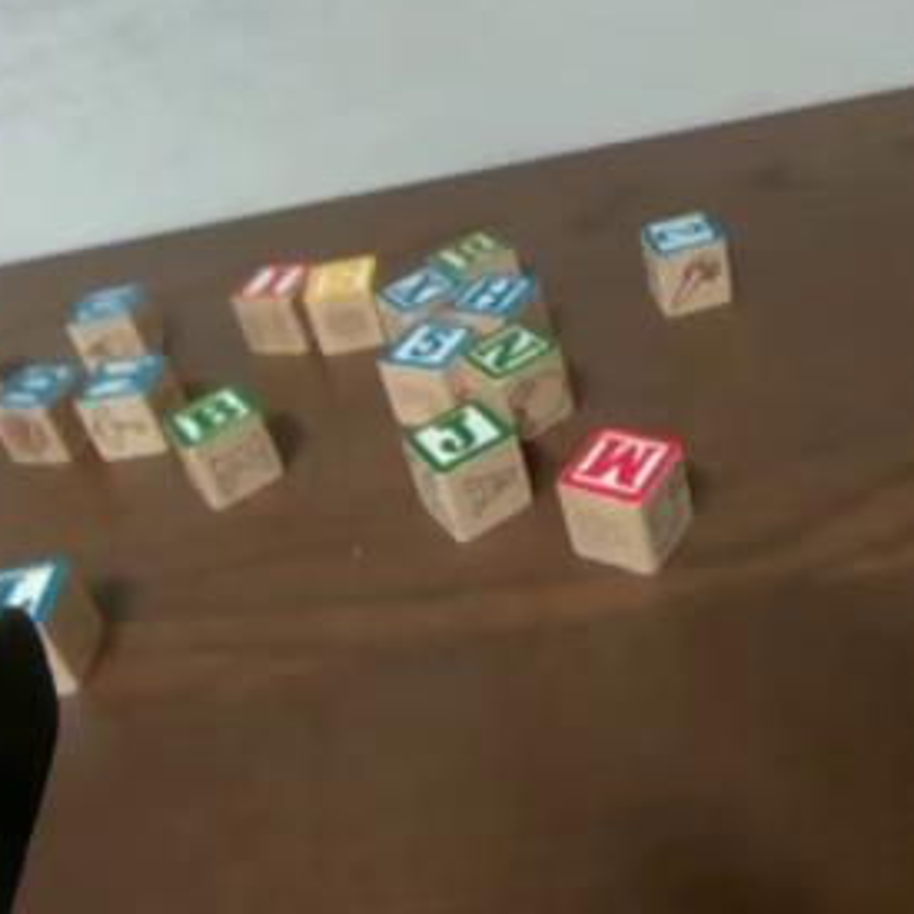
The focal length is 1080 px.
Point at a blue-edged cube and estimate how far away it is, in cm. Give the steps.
Position in the image: (134, 393)
Opposite edges: (82, 415), (180, 400)
Apparent size = √((180 − 82)² + (415 − 400)²) = 99 px
Actual size ≈ 3.7 cm
Distance = focal length × actual size / apparent size = 1080 × 3.7 / 99 = 40.4 cm
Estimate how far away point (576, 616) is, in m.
0.325
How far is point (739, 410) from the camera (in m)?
0.396
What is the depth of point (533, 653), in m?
0.317
